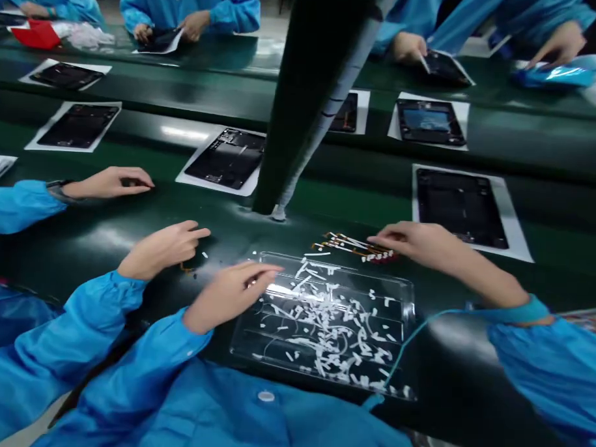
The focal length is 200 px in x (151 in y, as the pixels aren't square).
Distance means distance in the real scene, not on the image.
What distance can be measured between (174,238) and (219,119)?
1.725 feet

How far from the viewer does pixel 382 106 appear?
74.5 cm

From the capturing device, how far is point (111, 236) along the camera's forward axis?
343 millimetres

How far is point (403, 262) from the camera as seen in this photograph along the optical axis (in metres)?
0.473

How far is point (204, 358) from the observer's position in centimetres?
29.4

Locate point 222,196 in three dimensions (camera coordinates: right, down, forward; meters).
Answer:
(-0.169, -0.082, 0.436)

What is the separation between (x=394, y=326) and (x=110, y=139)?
2.884 ft

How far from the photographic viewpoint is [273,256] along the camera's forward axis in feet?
1.314

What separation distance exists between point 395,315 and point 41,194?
69.9cm

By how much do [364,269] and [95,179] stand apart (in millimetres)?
566

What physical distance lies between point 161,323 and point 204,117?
705 millimetres

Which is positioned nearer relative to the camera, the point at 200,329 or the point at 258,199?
the point at 200,329

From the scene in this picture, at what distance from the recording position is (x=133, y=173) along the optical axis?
34.1cm

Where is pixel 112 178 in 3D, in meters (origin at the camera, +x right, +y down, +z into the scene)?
(-0.355, -0.119, 0.310)

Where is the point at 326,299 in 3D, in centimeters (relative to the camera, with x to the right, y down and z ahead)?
(4.6, 17.8, 38.9)

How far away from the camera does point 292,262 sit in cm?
40.9

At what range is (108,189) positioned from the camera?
309mm

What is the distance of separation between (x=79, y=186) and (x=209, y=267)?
1.080ft

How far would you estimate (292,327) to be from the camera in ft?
1.146
